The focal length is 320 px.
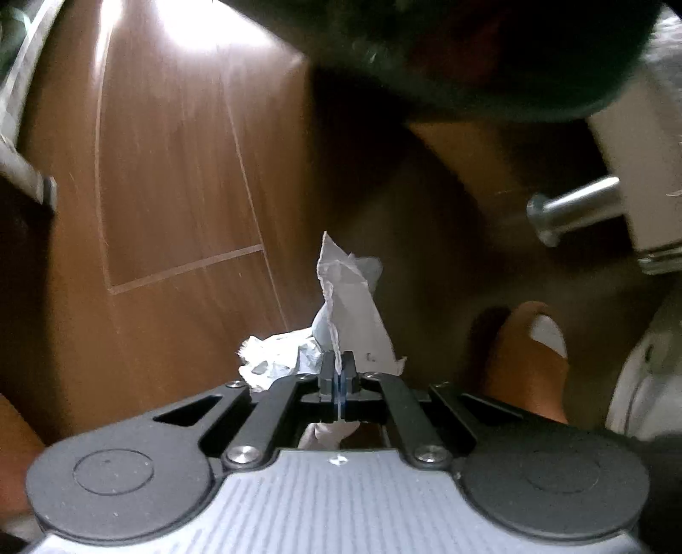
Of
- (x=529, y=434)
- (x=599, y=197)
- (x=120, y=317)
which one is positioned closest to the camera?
(x=529, y=434)

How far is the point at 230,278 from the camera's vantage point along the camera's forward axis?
0.24 m

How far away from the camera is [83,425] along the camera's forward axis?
0.629 feet

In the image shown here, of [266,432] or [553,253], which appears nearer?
[266,432]

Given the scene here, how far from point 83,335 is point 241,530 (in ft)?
0.85

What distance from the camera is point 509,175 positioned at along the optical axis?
0.34 m

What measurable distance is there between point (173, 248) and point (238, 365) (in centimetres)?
10.7

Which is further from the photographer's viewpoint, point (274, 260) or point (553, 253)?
point (553, 253)

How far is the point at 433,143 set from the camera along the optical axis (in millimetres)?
310

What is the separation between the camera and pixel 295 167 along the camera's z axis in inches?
10.52

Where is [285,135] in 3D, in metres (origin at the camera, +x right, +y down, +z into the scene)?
(-0.048, -0.135, 0.268)

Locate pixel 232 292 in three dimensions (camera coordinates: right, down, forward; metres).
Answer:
(-0.083, 0.007, 0.242)

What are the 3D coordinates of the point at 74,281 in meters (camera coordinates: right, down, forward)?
(-0.226, -0.002, 0.204)

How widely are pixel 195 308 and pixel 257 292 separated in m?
0.05

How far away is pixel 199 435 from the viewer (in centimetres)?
6.3

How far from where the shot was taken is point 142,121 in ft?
0.76

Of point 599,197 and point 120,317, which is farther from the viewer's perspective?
point 599,197

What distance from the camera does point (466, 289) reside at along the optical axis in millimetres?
302

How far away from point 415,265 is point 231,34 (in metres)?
0.33

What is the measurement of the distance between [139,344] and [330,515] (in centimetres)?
23.5

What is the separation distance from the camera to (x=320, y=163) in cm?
27.3

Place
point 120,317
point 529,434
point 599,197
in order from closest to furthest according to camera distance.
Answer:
point 529,434
point 120,317
point 599,197

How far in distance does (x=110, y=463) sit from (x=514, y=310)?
1.193ft
